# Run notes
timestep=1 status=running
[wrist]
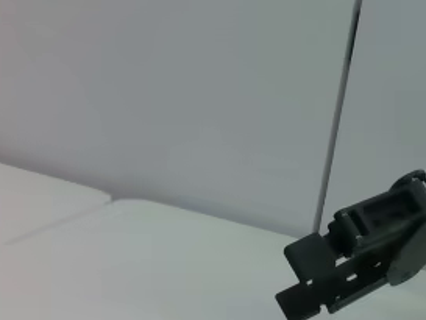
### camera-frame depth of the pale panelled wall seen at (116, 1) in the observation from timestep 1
Depth: 0.865 m.

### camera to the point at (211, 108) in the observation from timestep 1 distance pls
Around 0.852 m.

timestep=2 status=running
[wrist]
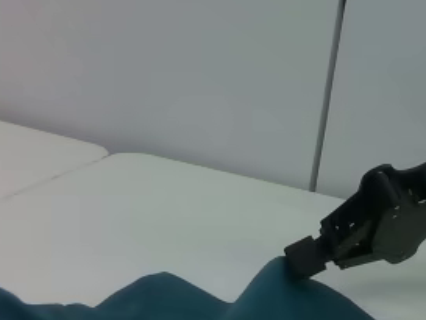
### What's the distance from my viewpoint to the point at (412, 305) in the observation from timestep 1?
Its depth is about 0.709 m.

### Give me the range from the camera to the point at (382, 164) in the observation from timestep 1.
It's about 0.805 m away.

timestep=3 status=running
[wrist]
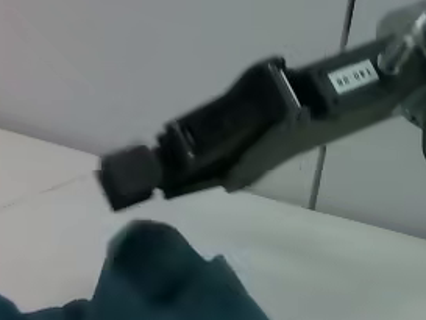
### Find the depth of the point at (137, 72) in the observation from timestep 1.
That's 0.871 m.

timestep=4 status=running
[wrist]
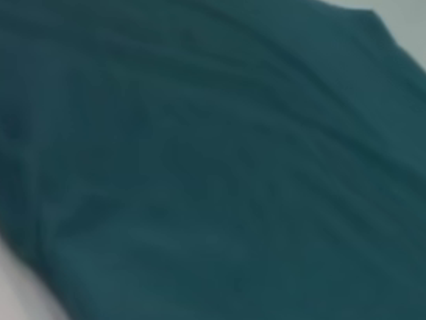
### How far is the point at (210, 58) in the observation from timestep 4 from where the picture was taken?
Depth: 0.590 m.

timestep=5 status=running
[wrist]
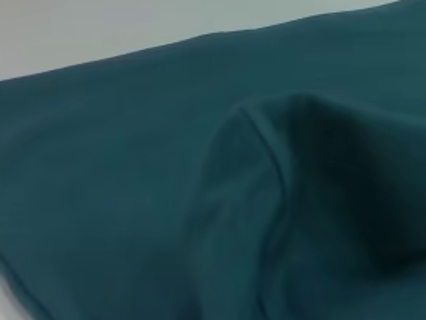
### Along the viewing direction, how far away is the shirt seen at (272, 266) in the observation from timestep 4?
Looks like 0.401 m.

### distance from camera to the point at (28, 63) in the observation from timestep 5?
0.531 m, roughly.

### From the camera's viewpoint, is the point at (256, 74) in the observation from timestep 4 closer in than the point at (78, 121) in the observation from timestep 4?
No

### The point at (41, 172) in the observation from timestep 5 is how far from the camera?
About 0.414 m from the camera.

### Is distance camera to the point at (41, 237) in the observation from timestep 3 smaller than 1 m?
Yes

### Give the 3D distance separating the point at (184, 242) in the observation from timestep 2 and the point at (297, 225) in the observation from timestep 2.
Around 0.107 m, point to point.

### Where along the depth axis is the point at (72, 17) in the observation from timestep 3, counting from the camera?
Around 0.880 m.

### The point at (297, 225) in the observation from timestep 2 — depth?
Estimated at 0.735 m.

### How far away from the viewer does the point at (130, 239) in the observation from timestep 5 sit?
It's about 0.361 m away.

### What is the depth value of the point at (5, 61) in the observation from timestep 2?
About 0.918 m.

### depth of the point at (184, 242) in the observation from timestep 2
The point at (184, 242) in the observation from timestep 2 sits about 0.671 m away.

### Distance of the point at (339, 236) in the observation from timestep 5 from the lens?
Close to 0.333 m.

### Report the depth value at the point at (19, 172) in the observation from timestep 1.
Roughly 0.911 m.

